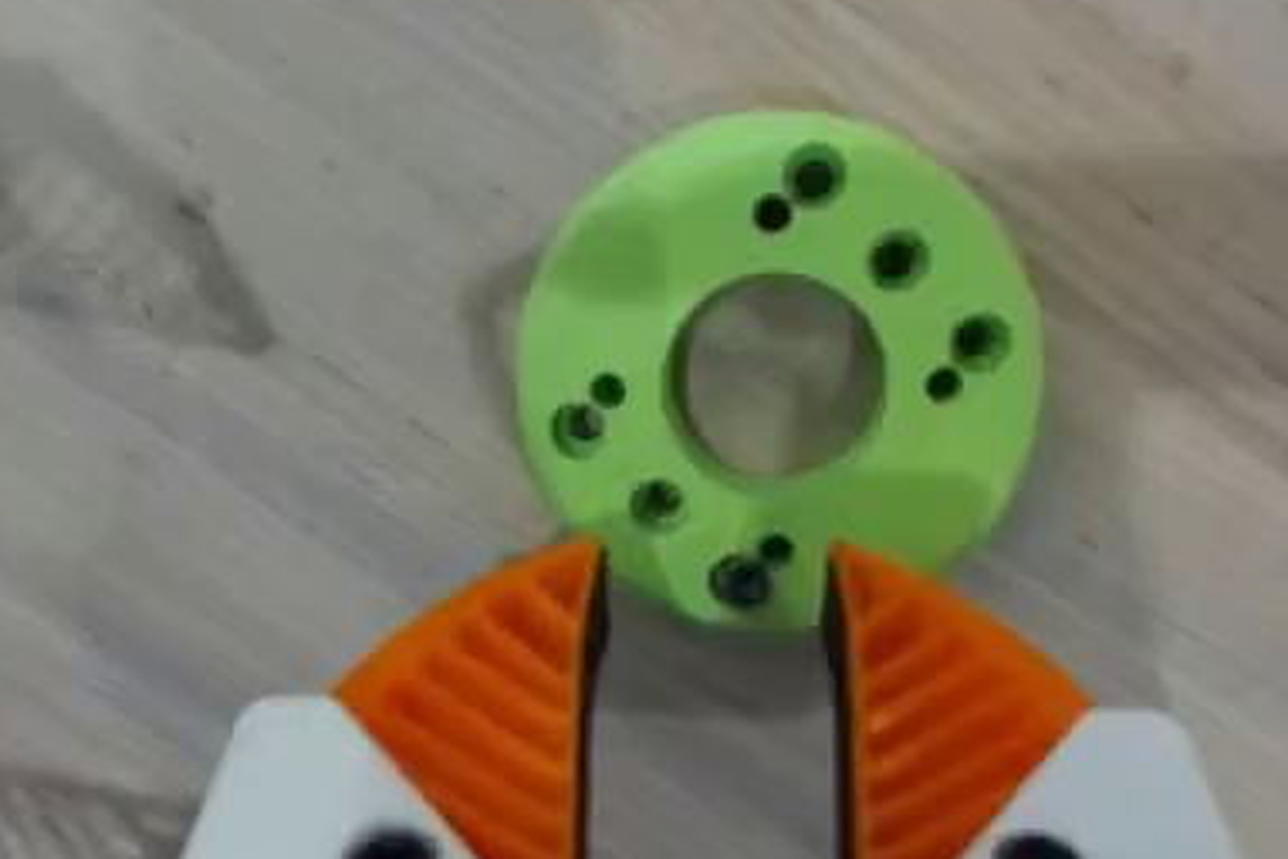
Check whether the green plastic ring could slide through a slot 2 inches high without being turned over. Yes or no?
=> Yes
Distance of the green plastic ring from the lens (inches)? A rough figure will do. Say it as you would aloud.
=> Eight inches
